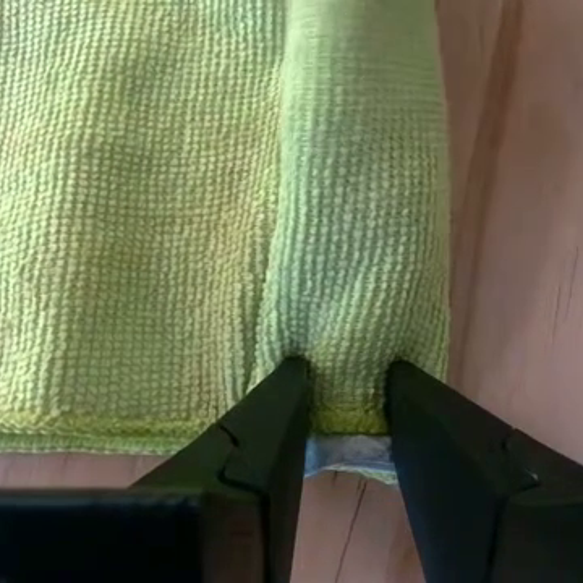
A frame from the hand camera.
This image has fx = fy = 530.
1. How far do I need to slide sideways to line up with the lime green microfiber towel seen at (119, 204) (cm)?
5.0 cm to the left
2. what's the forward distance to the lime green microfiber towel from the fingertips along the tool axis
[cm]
1.3 cm
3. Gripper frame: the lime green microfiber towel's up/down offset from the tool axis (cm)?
3.6 cm up
